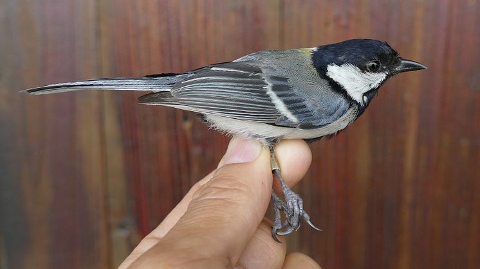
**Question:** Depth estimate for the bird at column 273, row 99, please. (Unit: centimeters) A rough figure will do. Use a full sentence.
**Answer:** The distance from the camera to the bird at column 273, row 99 is 21 centimeters.

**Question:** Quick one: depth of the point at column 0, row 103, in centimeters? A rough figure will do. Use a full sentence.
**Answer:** The point at column 0, row 103 is at a depth of 23 centimeters.

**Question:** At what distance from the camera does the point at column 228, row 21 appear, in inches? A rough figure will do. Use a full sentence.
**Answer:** Measured from the camera, the point at column 228, row 21 is 9 inches away.

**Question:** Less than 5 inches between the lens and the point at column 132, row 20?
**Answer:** no

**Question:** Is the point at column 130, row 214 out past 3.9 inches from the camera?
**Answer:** yes

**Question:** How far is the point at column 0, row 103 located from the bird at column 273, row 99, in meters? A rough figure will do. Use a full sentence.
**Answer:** A string stretched from the point at column 0, row 103 to the bird at column 273, row 99 would measure 0.10 meters.

